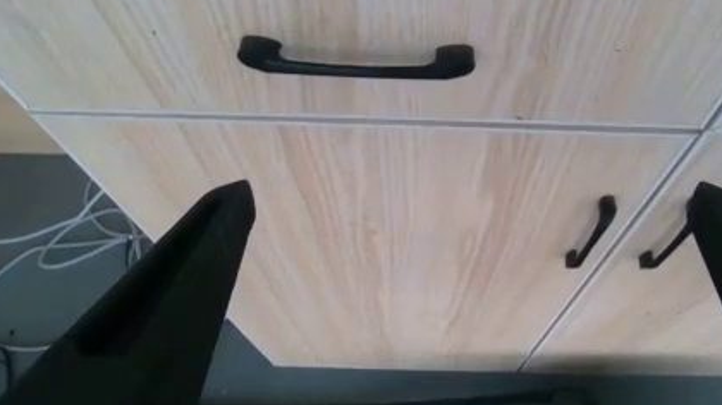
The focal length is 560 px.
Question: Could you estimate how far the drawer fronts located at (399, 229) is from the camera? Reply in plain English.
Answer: Seen from the camera, the drawer fronts located at (399, 229) lies at a depth of 51 centimeters.

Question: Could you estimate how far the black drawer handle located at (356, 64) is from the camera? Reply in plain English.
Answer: Seen from the camera, the black drawer handle located at (356, 64) lies at a depth of 34 centimeters.

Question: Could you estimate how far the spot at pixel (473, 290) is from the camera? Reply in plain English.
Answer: Seen from the camera, the spot at pixel (473, 290) lies at a depth of 64 centimeters.

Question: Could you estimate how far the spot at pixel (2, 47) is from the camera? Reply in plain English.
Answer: Seen from the camera, the spot at pixel (2, 47) lies at a depth of 35 centimeters.

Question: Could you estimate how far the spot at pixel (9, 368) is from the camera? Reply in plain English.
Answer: Seen from the camera, the spot at pixel (9, 368) lies at a depth of 110 centimeters.

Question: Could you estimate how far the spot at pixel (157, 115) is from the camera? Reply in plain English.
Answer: Seen from the camera, the spot at pixel (157, 115) lies at a depth of 40 centimeters.

